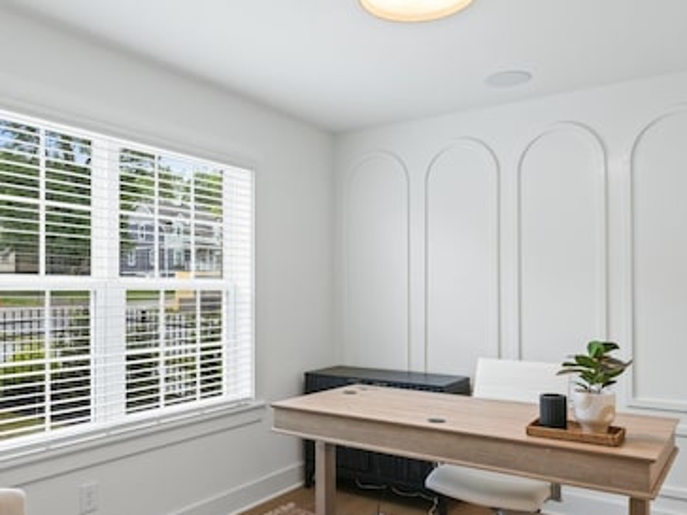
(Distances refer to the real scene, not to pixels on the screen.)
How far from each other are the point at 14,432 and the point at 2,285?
2.09 ft

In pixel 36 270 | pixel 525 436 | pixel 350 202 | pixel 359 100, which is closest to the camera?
pixel 525 436

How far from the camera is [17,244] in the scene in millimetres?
2570

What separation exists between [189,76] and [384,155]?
1.55m

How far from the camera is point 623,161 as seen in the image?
11.4 ft

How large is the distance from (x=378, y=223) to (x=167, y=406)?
6.47 feet

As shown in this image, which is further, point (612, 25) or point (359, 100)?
point (359, 100)

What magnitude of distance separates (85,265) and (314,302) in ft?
5.95

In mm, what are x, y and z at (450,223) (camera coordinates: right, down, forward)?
(718, -225, 4035)

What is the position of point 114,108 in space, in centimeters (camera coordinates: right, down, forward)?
(-113, -73, 294)

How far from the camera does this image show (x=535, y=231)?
372 cm

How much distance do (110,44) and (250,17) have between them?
75 cm

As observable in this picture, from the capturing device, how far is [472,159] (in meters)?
3.97

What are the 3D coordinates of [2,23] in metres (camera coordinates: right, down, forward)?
(-1.43, -0.98, 2.51)

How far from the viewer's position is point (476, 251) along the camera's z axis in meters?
3.92

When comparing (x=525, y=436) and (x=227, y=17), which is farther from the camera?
(x=227, y=17)

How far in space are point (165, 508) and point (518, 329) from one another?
232cm

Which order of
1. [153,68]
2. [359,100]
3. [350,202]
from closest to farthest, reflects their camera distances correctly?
[153,68] → [359,100] → [350,202]

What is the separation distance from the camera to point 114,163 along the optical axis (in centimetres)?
299

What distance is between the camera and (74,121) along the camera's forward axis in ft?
9.03

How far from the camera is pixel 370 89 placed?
3586 millimetres

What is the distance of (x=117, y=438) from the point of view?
9.39 ft

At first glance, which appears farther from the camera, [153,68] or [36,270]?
[153,68]
